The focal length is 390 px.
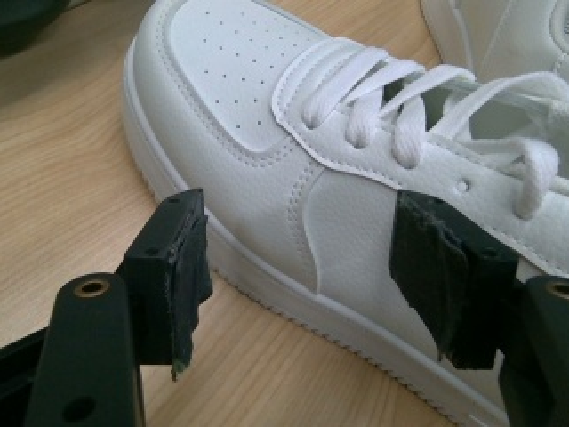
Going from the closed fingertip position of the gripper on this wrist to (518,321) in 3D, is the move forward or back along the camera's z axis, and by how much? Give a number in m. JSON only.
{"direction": "back", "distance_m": 0.042}

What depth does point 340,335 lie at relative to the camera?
154mm

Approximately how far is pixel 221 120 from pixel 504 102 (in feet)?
0.301

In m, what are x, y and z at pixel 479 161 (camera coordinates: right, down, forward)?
(0.054, -0.014, 0.110)

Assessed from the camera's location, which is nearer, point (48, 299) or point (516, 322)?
point (516, 322)

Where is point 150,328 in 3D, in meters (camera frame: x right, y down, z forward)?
(-0.026, 0.022, 0.073)

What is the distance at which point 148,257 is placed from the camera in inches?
2.79

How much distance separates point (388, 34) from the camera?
0.278 metres

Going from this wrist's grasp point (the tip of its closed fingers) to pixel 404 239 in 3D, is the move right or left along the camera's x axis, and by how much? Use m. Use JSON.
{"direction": "right", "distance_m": 0.026}

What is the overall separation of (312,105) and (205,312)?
3.55 inches

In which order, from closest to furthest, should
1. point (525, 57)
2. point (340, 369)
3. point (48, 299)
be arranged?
point (48, 299), point (340, 369), point (525, 57)

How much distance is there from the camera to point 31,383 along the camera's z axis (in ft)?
0.205

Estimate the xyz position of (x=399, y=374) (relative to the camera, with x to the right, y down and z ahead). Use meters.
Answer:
(0.046, 0.064, 0.157)

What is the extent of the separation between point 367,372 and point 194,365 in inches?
2.83

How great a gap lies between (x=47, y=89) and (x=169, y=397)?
0.151 meters

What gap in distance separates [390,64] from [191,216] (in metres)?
0.091

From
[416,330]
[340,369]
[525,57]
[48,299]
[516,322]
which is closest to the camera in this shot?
[516,322]

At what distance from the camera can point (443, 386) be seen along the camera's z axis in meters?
0.132

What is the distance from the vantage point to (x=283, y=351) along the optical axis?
6.20 inches

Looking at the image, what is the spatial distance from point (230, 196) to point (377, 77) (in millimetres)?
65

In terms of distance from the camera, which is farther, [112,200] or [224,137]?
[112,200]

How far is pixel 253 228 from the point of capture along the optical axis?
136 mm

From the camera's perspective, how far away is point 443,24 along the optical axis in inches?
10.93

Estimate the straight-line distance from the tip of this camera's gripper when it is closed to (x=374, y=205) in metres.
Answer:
0.026

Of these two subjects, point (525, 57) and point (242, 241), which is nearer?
point (242, 241)

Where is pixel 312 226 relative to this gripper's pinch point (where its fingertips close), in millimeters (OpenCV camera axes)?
(6, 2, 17)

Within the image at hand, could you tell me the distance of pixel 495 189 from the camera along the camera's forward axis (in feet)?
0.349
